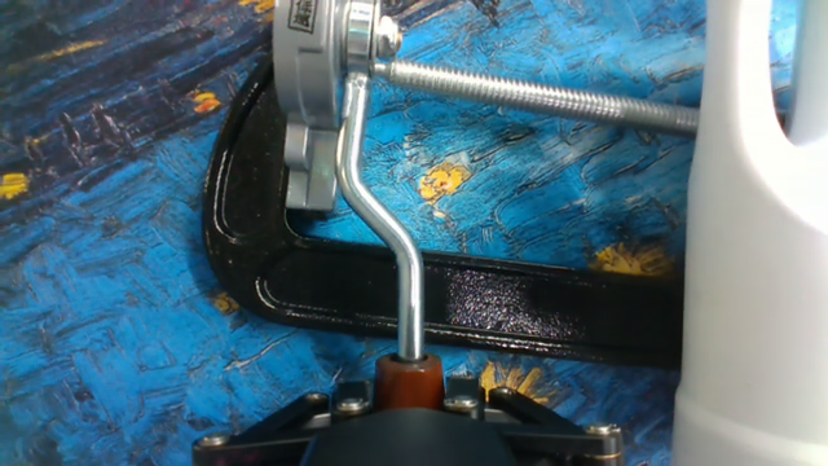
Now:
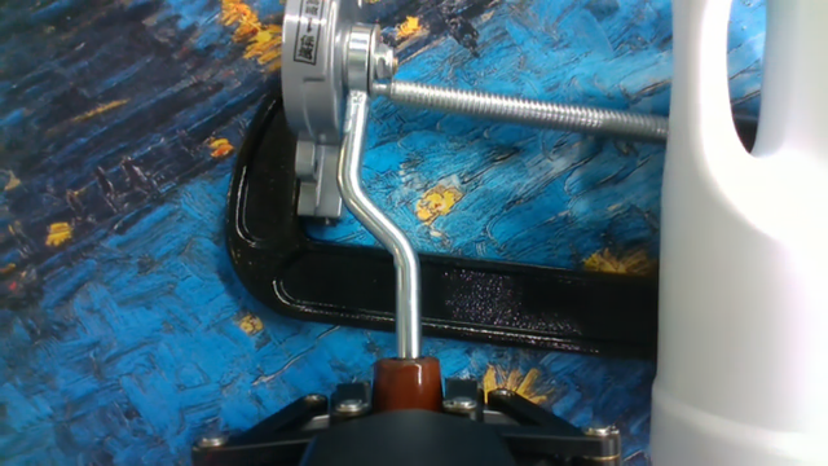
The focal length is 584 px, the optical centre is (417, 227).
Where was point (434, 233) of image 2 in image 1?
[437, 214]
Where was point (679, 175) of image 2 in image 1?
[724, 160]
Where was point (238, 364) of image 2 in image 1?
[210, 345]
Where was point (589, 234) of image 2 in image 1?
[604, 227]
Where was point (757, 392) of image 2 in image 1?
[799, 402]
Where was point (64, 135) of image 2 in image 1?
[27, 75]
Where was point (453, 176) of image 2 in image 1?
[462, 153]
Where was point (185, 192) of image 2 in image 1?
[162, 148]
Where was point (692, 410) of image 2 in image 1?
[720, 421]
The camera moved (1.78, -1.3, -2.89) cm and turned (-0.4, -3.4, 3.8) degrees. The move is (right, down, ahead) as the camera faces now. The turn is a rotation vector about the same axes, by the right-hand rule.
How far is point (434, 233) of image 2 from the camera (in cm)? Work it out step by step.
In image 1: (437, 214)
Lens distortion: small
With the camera's turn undone = (437, 214) rotated by (0.4, 3.4, -3.8) degrees = (471, 207)
Disparity in x = 471 - 434 = 37 px
Pixels from centre = 471 - 417 = 54 px
Depth = (focal length * move right - pixels from centre * move ahead) / disparity = (584 * 1.78 - 54 * (-2.89)) / 37 = (1039.52 - (-156.06)) / 37 = 1195.58 / 37 = 32.3 cm
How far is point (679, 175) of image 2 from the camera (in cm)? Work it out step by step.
In image 1: (724, 160)
Lens distortion: small
With the camera's turn undone = (724, 160) rotated by (0.4, 3.4, -3.8) degrees = (764, 131)
Disparity in x = 764 - 679 = 85 px
Pixels from centre = 764 - 417 = 347 px
Depth = (focal length * move right - pixels from centre * move ahead) / disparity = (584 * 1.78 - 347 * (-2.89)) / 85 = (1039.52 - (-1002.83)) / 85 = 2042.35 / 85 = 24.0 cm
